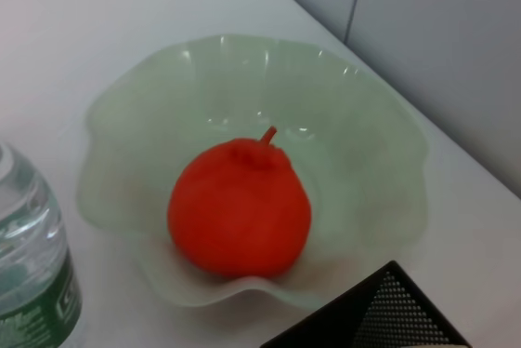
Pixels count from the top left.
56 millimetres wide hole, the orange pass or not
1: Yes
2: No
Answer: 2
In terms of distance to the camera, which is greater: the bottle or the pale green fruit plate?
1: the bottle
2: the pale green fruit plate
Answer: 2
